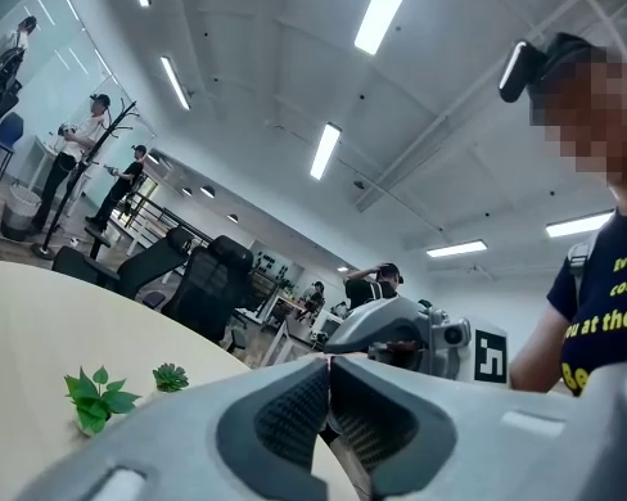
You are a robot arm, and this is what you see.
Q1. In three-dimensional space, how far apart are the spot at <316, 296> and the spot at <220, 104> in centimetres? Answer in JSON.
A1. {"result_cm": 490}

Q2. Give the depth of the spot at <316, 296> relative to the camera. Use centimetres. Answer in JSON.
A2. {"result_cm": 408}

Q3. Find the depth of the spot at <499, 339>. Use centimetres. Answer in JSON.
A3. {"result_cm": 14}

Q4. Estimate how far from the lens the spot at <220, 104> is. Use centimetres. Answer in JSON.
A4. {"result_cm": 374}

Q5. Check which of the spot at <414, 144> and the spot at <338, 222> is farther from the camera. Answer in JSON.
A5. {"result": "spot at <338, 222>"}

